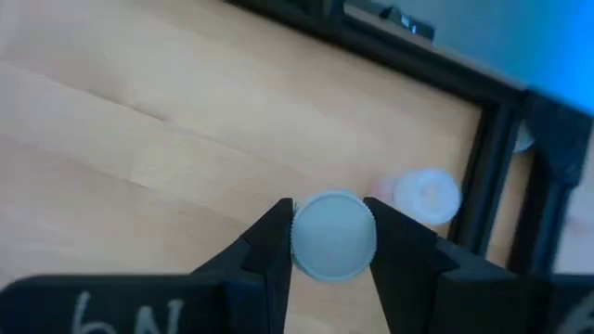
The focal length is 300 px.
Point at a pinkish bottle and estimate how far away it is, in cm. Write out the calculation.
Location: (427, 196)
Endpoints: (398, 177), (456, 210)
Apparent span = sqrt((456 - 398)**2 + (210 - 177)**2) = 67 px
True span ~ 3.6 cm
Depth = focal length * true span / apparent span = 300 * 3.6 / 67 = 16.1 cm
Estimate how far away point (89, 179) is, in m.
0.20
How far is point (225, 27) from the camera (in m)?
0.22
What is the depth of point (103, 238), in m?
0.19
